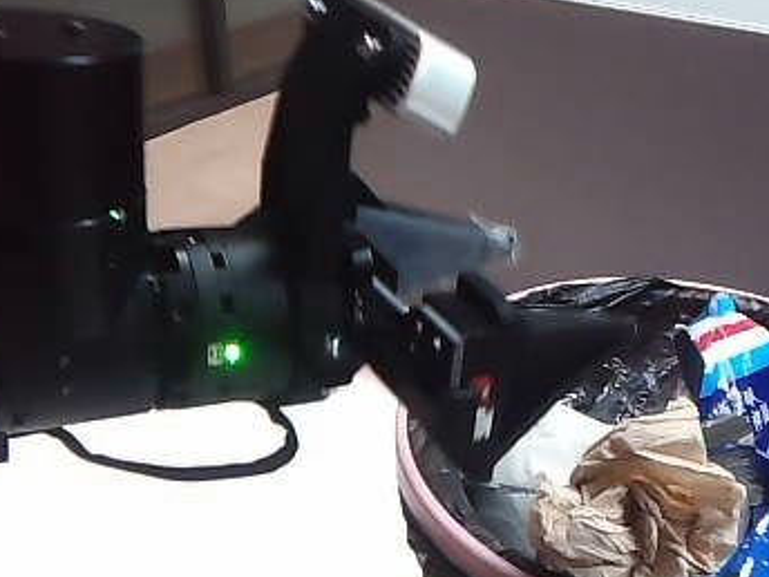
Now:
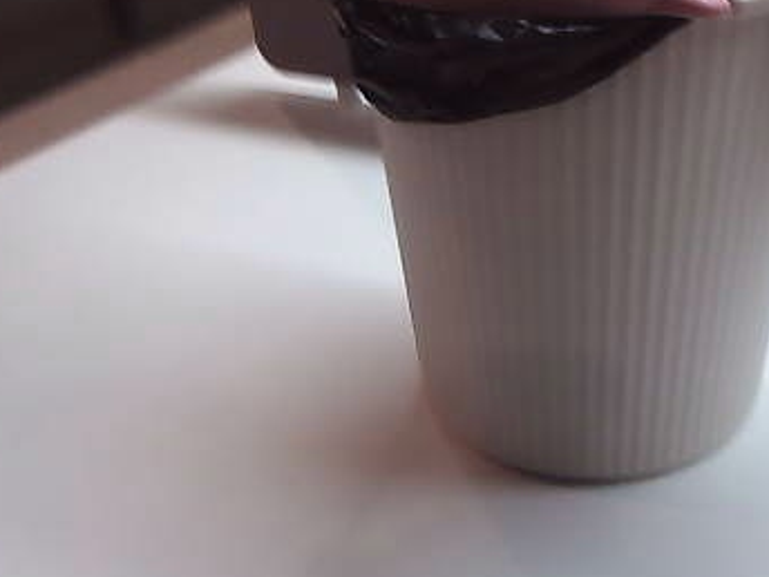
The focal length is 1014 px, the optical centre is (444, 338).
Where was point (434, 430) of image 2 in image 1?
out of view
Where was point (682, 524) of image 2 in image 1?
out of view
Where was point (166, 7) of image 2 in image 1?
[257, 63]
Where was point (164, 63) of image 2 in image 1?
[249, 119]
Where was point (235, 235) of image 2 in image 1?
[291, 505]
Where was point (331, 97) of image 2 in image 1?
hidden
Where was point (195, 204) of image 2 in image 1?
[257, 453]
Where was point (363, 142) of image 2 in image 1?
hidden
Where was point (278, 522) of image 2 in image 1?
out of view
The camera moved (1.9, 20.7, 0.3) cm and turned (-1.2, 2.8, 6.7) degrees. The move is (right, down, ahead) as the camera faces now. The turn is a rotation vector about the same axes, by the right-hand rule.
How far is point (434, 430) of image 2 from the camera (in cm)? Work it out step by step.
Same point in image 1: out of view, so can't triangulate
Depth ≈ 56.1 cm
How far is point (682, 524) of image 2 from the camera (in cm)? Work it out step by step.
Same point in image 1: out of view, so can't triangulate
Depth ≈ 48.7 cm
